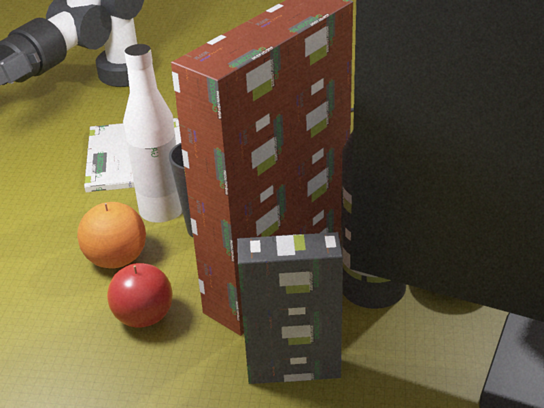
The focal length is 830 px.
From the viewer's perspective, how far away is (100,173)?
115.1 cm

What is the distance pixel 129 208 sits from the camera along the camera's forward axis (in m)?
0.992

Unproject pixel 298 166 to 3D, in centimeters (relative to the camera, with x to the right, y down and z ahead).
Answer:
(2.8, -4.0, 87.1)

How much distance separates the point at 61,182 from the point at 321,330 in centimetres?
50.5

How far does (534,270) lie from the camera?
776mm

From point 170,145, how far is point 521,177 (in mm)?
454

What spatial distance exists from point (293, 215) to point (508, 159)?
260mm

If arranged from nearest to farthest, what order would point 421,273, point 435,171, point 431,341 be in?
point 435,171 → point 421,273 → point 431,341

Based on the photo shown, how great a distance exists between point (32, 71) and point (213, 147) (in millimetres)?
530

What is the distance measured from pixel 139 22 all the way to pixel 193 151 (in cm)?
82.9

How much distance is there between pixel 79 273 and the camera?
100.2cm

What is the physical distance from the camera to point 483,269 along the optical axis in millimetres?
802

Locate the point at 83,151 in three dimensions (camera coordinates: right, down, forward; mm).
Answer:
(-275, -77, 1214)

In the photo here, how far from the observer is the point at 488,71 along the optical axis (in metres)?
0.680

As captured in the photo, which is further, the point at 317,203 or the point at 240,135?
the point at 317,203

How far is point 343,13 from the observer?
2.719 feet

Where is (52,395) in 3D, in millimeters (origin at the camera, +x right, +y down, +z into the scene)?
(-225, 197, 855)

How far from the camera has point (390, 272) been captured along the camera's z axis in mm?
856

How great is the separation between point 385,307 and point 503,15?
393mm

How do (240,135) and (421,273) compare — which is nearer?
(240,135)

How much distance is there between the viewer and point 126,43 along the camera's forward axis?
133.3cm

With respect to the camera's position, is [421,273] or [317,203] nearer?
[421,273]

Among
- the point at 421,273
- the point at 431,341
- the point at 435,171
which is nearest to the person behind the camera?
the point at 435,171
